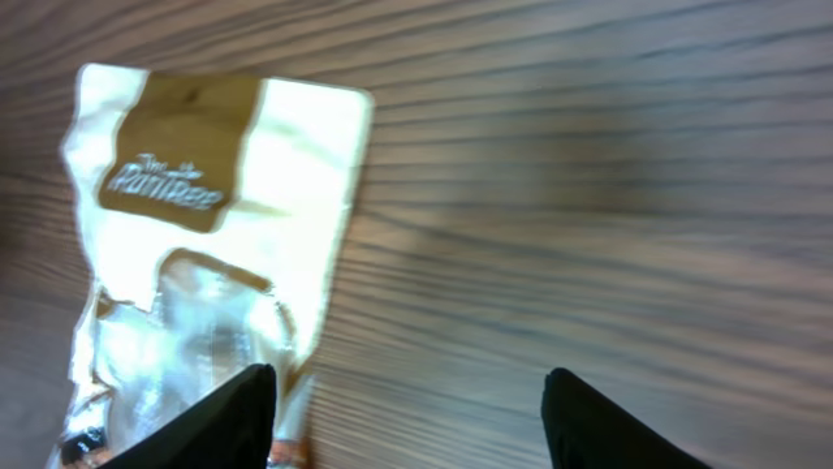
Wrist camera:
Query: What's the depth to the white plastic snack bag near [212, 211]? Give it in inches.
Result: I'd say 6.5 inches.
